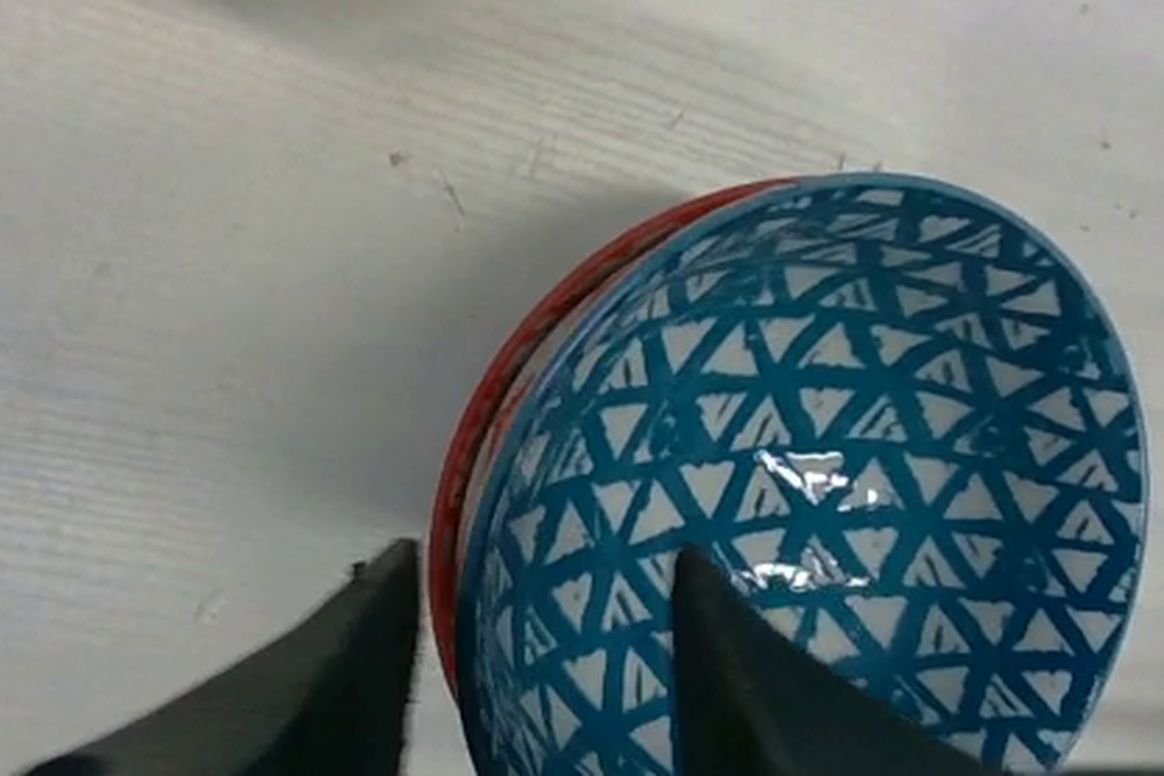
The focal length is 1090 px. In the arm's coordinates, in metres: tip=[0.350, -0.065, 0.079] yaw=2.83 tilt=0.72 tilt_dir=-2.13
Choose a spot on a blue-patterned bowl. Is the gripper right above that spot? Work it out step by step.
Blue-patterned bowl: at (861, 386)
Spot straight below the gripper: (510, 571)
Offset right in the picture ~ 0.064 m
Offset up in the picture ~ 0.027 m
Picture right, in the arm's axes = (cos(yaw), sin(yaw)) = (cos(2.83), sin(2.83)) = (-0.952, 0.307)
Picture up, in the arm's axes = (-sin(yaw), cos(yaw)) = (-0.307, -0.952)
Move = offset right * picture right + offset up * picture up = 0.064 * (-0.952, 0.307) + 0.027 * (-0.307, -0.952) = (-0.069, -0.006) m
Goal = tip + move = (0.350, -0.065) + (-0.069, -0.006) = (0.281, -0.071) m
Length of the move = sqrt((-0.069)**2 + (-0.006)**2) = 0.069 m
Lined up (within 0.02 m)? 0.069 >= 0.02, so no
